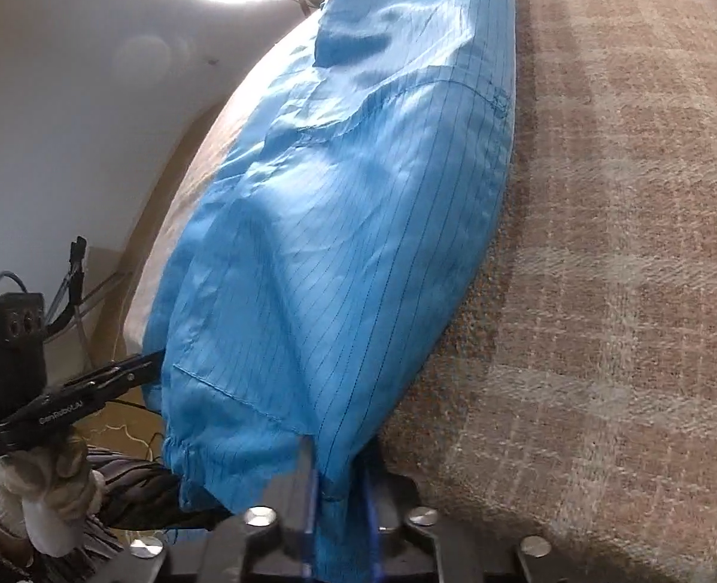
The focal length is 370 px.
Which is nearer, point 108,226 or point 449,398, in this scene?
point 449,398

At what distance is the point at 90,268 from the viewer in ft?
7.150

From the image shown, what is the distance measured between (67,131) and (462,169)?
9.650 ft

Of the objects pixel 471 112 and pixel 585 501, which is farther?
pixel 471 112

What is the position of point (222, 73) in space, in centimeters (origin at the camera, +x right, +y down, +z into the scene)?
(-87.1, -151.8, 208.3)

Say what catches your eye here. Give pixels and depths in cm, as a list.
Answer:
- blanket (629, 267): 10.0 cm

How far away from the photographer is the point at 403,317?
10.6 centimetres

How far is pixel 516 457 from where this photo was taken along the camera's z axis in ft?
0.329

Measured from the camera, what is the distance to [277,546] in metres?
0.064

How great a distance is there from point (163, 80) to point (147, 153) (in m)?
0.591

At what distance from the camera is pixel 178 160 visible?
2257 mm

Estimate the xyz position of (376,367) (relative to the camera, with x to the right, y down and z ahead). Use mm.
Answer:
(5, 21, 103)

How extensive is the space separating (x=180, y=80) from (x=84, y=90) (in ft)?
2.421

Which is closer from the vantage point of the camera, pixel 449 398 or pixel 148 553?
pixel 148 553

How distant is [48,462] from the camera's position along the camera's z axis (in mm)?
194

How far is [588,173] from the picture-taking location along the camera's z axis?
12.3cm

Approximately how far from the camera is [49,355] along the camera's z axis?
188.2cm

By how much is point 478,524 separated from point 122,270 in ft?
8.814
